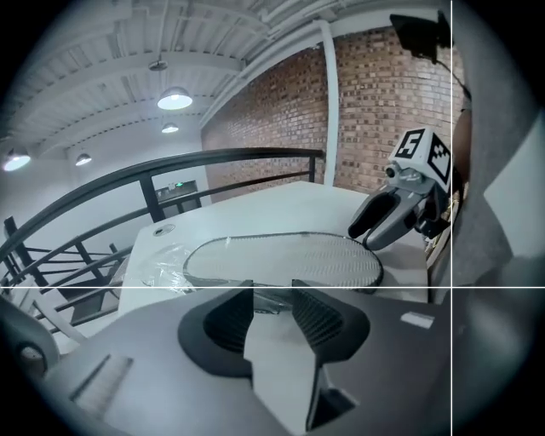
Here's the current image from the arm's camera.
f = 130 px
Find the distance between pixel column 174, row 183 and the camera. 4.22 m or so.
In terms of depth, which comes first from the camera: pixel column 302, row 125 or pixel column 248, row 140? Pixel column 302, row 125, I think.
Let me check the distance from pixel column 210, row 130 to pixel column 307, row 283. Roughly 4.95 m.
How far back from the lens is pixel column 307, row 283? Around 0.09 m.
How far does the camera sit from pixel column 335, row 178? Close to 1.30 m.
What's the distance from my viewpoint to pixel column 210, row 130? That's 3.54 m.
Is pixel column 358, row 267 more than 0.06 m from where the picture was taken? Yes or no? yes
